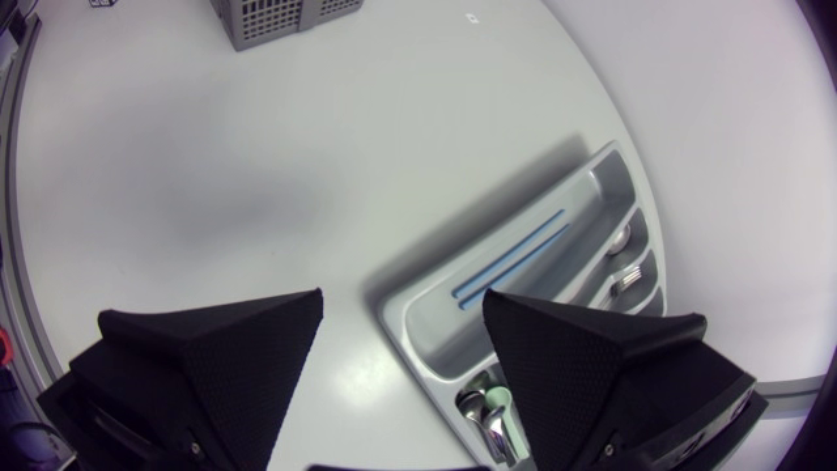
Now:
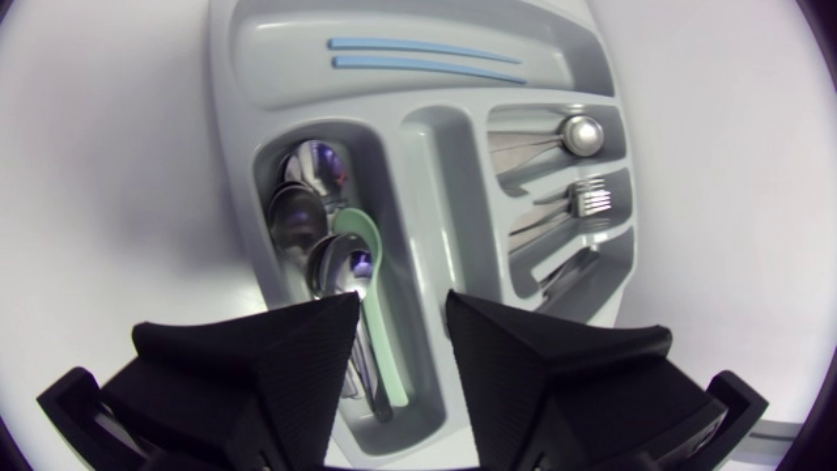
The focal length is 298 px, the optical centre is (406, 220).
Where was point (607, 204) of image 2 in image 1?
[638, 275]
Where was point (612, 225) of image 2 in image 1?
[644, 296]
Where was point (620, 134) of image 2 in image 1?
[643, 223]
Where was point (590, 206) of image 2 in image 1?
[626, 283]
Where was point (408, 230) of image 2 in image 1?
hidden
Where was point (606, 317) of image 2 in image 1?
hidden
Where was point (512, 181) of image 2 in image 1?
hidden
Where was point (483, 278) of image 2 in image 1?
hidden
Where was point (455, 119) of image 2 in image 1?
hidden
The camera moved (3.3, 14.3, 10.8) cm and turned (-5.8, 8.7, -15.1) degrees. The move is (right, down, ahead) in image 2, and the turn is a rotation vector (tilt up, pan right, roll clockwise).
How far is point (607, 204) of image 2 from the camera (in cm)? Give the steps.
Same point in image 1: (638, 275)
Lens distortion: too large to triangulate
Estimated depth ≈ 28.3 cm
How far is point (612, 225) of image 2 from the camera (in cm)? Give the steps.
Same point in image 1: (644, 296)
Lens distortion: too large to triangulate
Estimated depth ≈ 25.2 cm
